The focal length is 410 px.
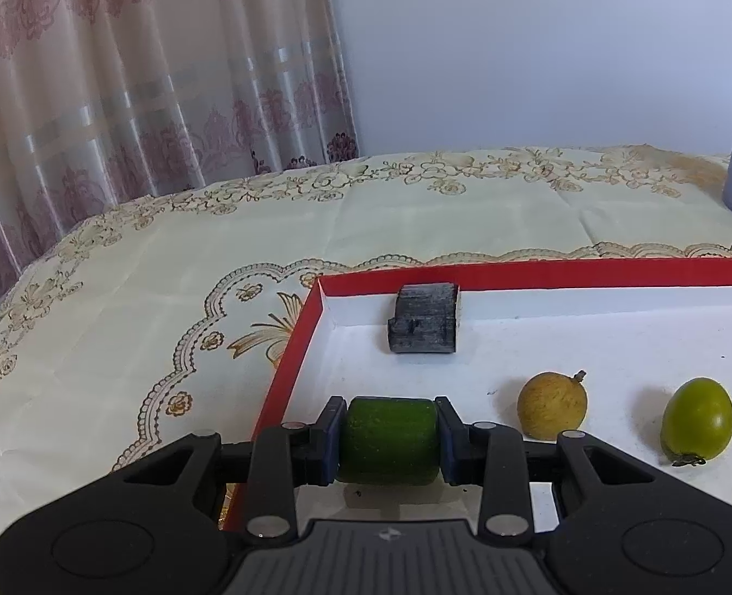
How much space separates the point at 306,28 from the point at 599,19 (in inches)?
30.81

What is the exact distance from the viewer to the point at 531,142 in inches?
37.98

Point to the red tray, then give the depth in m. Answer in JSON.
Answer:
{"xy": [554, 270], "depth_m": 0.206}

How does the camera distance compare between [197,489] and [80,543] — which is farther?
[197,489]

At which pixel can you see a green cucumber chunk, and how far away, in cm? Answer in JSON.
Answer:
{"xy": [389, 441], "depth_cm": 12.5}

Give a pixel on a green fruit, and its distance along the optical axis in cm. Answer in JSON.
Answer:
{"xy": [697, 419], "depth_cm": 11.6}

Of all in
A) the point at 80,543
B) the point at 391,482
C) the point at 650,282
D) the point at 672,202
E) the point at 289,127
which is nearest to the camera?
the point at 80,543

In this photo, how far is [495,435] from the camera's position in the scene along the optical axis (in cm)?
9.2

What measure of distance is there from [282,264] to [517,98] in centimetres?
89.4

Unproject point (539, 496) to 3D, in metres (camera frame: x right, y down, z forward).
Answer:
(0.066, 0.076, 0.132)

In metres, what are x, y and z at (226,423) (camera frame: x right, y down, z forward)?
(-0.073, 0.065, 0.197)

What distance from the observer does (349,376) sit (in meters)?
0.207

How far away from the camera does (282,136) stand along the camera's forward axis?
105.3 centimetres

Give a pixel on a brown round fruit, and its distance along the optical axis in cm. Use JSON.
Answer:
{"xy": [552, 405], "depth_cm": 14.3}

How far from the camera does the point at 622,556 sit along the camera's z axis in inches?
1.73

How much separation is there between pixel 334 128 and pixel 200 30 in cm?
55.5

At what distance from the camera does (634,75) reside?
2.341 feet

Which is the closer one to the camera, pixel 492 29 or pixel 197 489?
pixel 197 489

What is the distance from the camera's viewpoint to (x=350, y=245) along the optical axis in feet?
1.050

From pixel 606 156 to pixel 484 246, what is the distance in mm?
283

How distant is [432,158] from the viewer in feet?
1.472
